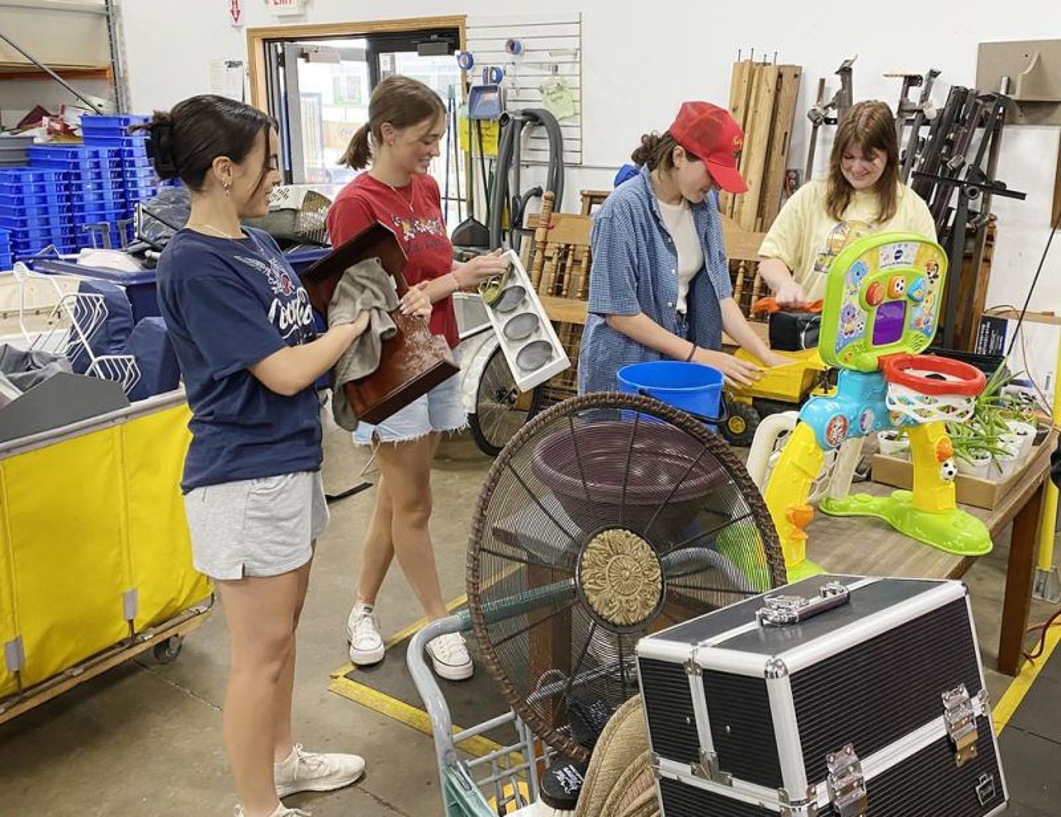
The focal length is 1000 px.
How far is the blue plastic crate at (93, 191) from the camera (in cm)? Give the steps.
Opposite edges: (70, 190), (123, 192)
True size: about 33.7 cm
Apparent size = sqrt((123 - 70)^2 + (192 - 190)^2) = 53 px
Distance = focal length * true size / apparent size = 1000 * 33.7 / 53 = 635.8 cm
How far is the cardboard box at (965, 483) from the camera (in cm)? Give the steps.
Opposite edges: (871, 480), (1046, 473)
True size: about 39.8 cm
Apparent size = sqrt((1046 - 871)^2 + (480 - 473)^2) = 175 px
Distance = focal length * true size / apparent size = 1000 * 39.8 / 175 = 227.4 cm
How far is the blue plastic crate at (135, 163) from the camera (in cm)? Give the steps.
Opposite edges: (121, 160), (153, 165)
True size: about 20.7 cm
Apparent size = sqrt((153 - 121)^2 + (165 - 160)^2) = 32 px
Distance = focal length * true size / apparent size = 1000 * 20.7 / 32 = 646.9 cm
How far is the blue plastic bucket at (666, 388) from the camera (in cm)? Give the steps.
Opposite edges: (617, 370), (721, 413)
True size: about 22.5 cm
Apparent size = sqrt((721 - 617)^2 + (413 - 370)^2) = 113 px
Distance = focal length * true size / apparent size = 1000 * 22.5 / 113 = 199.1 cm
